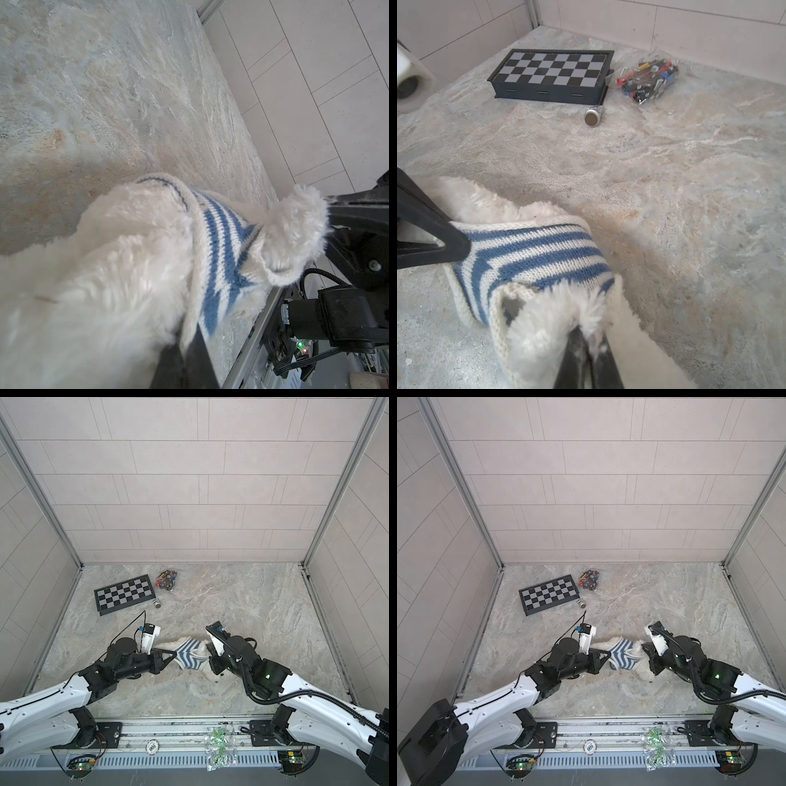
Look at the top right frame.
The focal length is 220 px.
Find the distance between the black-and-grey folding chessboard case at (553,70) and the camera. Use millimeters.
469 millimeters

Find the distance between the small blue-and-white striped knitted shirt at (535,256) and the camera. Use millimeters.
137 millimeters

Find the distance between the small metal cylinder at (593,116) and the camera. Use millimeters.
402 millimeters

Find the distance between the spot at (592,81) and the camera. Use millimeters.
436 millimeters

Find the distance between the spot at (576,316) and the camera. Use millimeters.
81 millimeters

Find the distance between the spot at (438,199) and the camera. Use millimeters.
168 millimeters

